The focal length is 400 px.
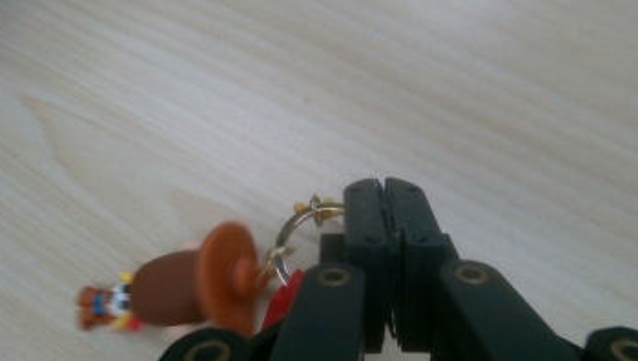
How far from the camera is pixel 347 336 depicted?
0.056m

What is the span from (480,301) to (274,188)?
10.6 cm

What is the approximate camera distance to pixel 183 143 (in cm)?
16.7

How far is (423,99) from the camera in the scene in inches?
6.41

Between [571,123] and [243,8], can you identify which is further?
[243,8]

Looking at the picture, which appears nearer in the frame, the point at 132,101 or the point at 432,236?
the point at 432,236

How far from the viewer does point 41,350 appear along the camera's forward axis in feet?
0.482

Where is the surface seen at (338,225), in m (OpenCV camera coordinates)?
(0.008, 0.017, 0.151)

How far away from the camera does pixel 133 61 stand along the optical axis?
18.1 centimetres

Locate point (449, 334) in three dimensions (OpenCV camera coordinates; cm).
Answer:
(2.2, 2.6, 6.5)

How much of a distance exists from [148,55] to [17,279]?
0.341 ft

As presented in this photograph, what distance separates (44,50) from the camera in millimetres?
187

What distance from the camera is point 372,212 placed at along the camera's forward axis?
0.295 ft

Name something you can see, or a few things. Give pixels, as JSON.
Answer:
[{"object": "gold ring", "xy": [298, 226]}]

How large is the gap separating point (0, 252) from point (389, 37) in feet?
0.586

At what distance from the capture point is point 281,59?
6.85 inches

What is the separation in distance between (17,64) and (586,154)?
247 mm

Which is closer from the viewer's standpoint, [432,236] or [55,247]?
[432,236]
